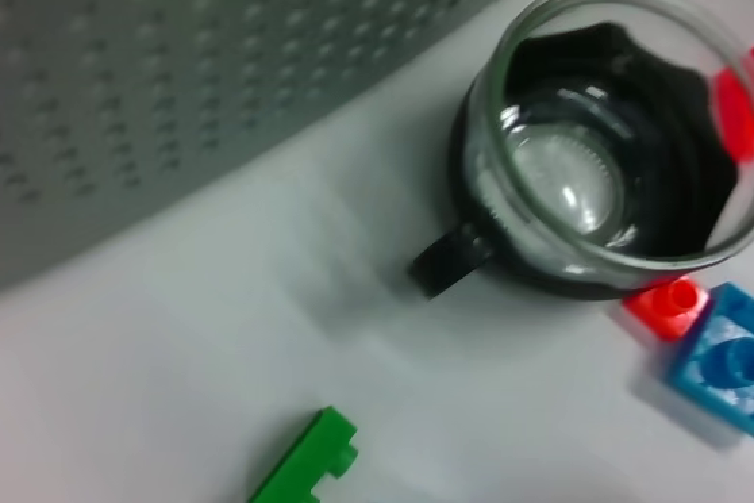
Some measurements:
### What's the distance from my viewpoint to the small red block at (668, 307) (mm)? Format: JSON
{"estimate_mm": 231}

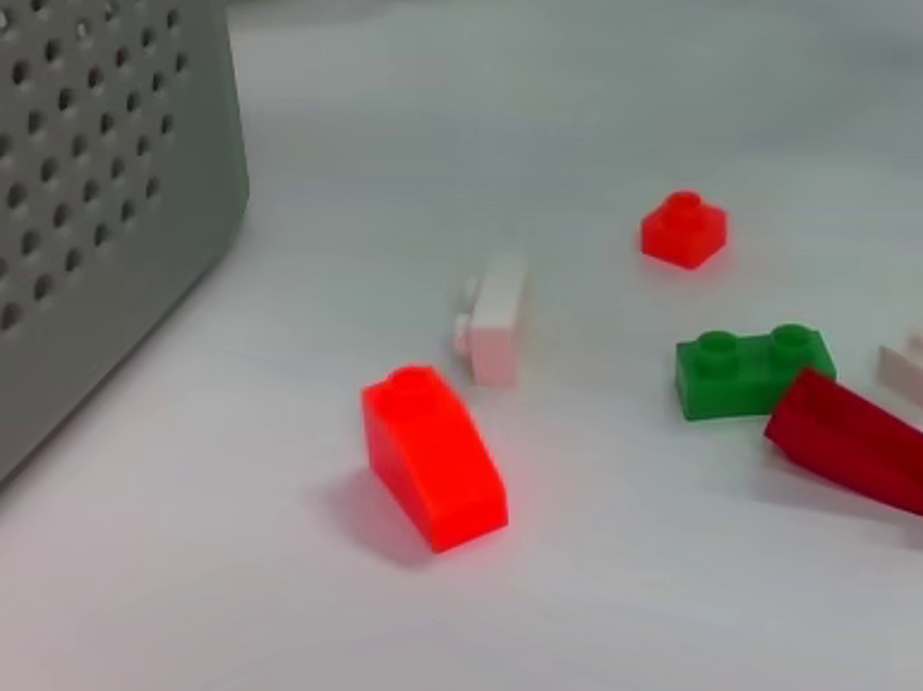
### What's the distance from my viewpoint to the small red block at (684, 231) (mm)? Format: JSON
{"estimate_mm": 355}

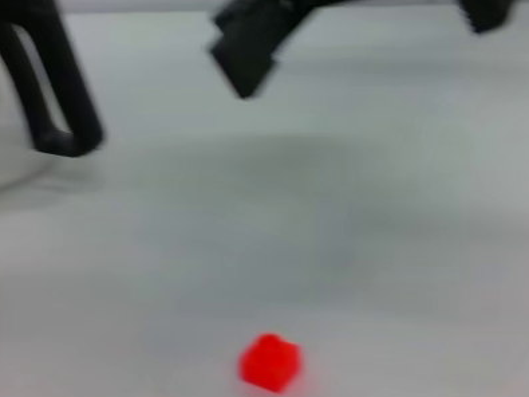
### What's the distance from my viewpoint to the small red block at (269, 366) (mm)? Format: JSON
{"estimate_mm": 275}

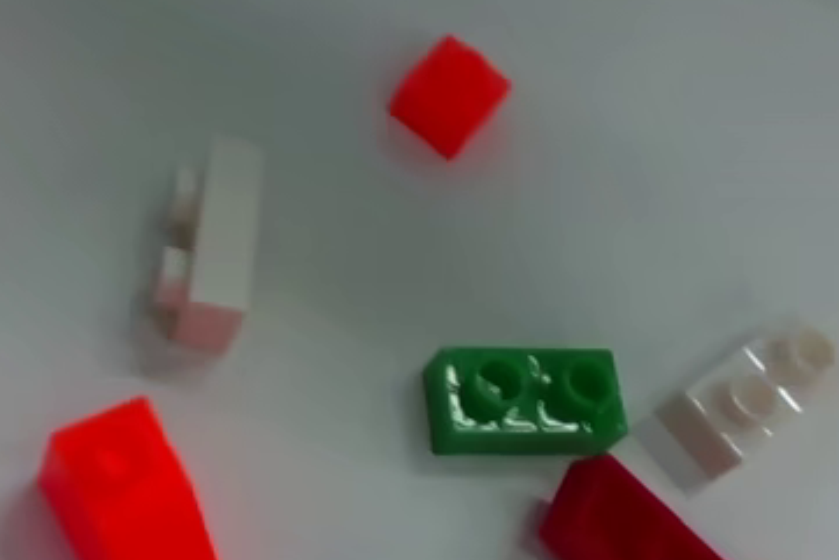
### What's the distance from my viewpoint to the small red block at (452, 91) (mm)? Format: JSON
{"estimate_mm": 258}

